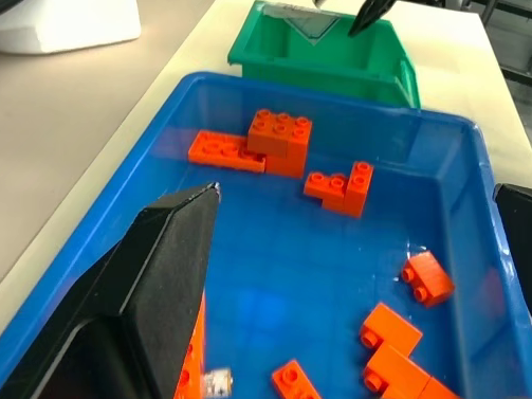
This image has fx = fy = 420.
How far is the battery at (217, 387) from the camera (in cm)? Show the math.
True span ≈ 1.3 cm
Edge pixels: (216, 370), (219, 398)
Span in the image = sqrt((219 - 216)^2 + (398 - 370)^2) = 28 px
Distance from the camera = focal length * true span / span in the image = 420 * 1.3 / 28 = 19.5 cm
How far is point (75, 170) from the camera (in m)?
0.306
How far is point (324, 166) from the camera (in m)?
0.340
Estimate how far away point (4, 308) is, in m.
0.228
